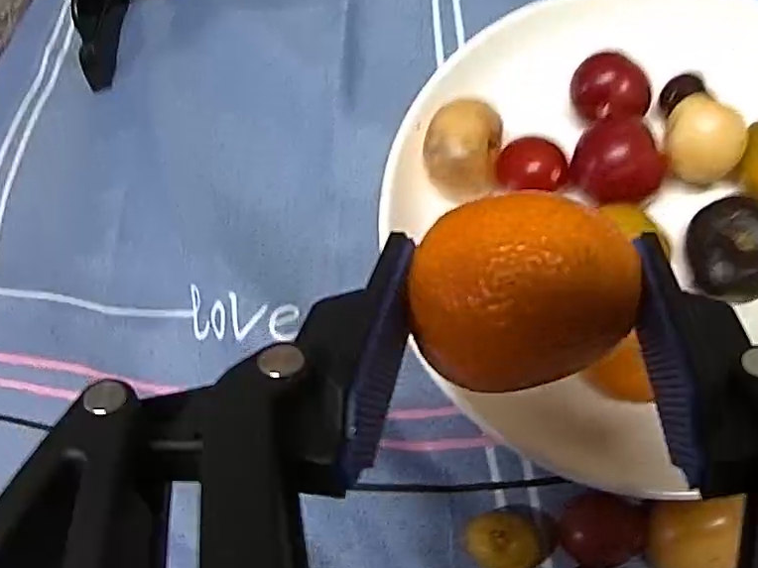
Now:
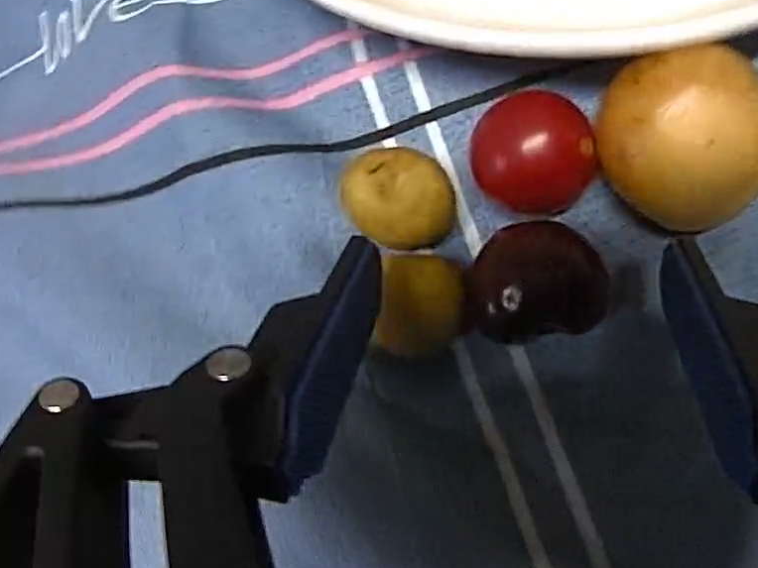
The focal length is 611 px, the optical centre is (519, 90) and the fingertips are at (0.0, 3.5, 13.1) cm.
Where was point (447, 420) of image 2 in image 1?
out of view
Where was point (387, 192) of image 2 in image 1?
[502, 551]
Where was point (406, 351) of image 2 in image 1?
out of view
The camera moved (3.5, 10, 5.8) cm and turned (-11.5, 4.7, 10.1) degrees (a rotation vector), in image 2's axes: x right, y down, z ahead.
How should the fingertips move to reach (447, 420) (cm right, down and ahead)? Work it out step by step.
Match in image 1: out of view, so can't triangulate
Estimated depth ≈ 13.2 cm
Right of the camera ≈ -1.7 cm
Down from the camera ≈ 8.0 cm
From the fingertips = (right, down, depth) − fingertips = (-1.7, 8.0, 13.2) − (0.0, 3.5, 13.1) = (-1.7, 4.5, 0.1) cm
Between the fingers? no
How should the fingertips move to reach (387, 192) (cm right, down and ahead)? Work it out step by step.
Match in image 1: (502, 551)
Lens distortion: too large to triangulate
Estimated depth ≈ 14.0 cm
Right of the camera = (x − centre x) × depth ÷ focal length = (387 − 519) × 14.0 ÷ 611 = -3.0 cm
Down from the camera = (y − centre y) × depth ÷ focal length = (192 − 90) × 14.0 ÷ 611 = 2.3 cm
From the fingertips = (right, down, depth) − fingertips = (-3.0, 2.3, 14.0) − (0.0, 3.5, 13.1) = (-3.0, -1.2, 0.9) cm
Between the fingers? maybe
